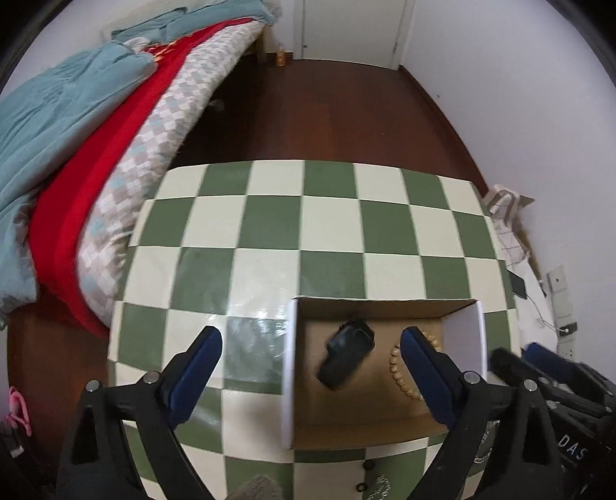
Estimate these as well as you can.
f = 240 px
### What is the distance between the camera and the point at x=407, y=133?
It's about 108.0 cm away.

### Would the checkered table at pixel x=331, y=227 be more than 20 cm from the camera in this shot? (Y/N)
Y

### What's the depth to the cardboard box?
About 19.3 cm from the camera.

